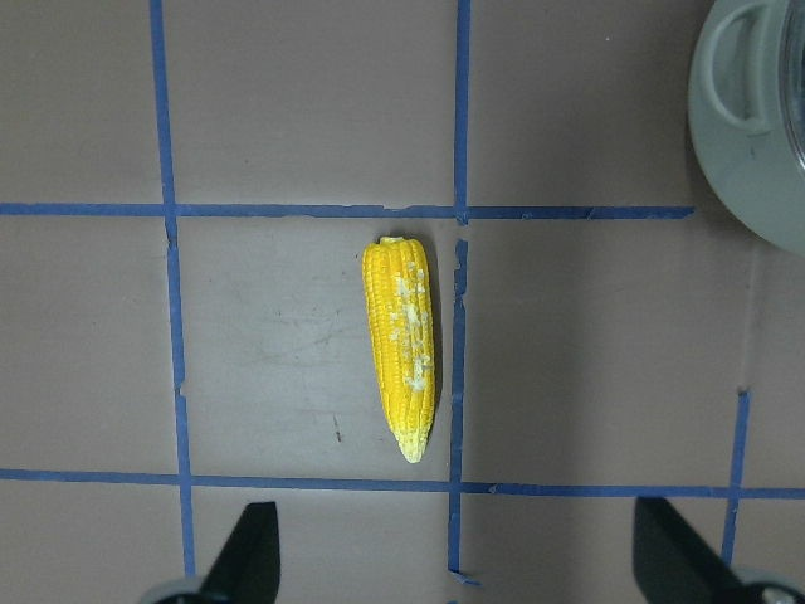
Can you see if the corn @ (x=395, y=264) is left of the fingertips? yep
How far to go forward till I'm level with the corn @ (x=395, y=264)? 29.6 cm
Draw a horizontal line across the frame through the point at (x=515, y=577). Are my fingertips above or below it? above
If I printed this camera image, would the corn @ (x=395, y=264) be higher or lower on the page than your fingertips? higher
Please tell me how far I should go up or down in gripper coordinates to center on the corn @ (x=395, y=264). 5.7 cm up
